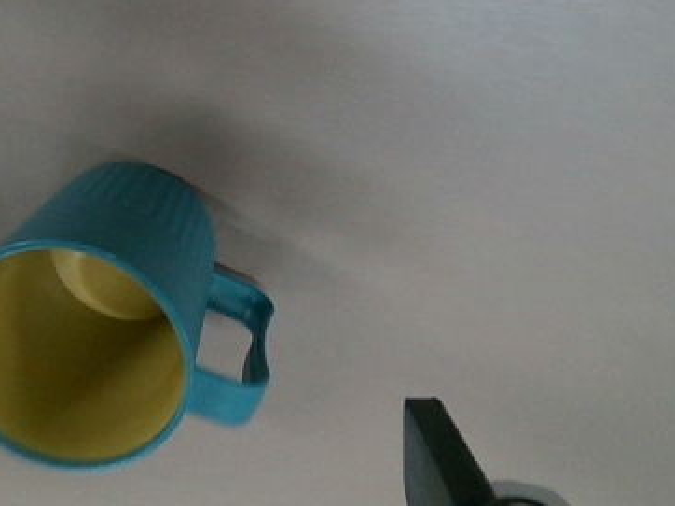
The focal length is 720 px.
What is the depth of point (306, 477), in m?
0.338
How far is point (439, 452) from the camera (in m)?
0.124
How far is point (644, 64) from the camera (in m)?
0.275
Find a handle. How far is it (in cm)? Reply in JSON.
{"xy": [241, 305], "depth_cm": 31.1}
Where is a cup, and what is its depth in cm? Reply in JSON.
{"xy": [71, 329], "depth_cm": 29.5}
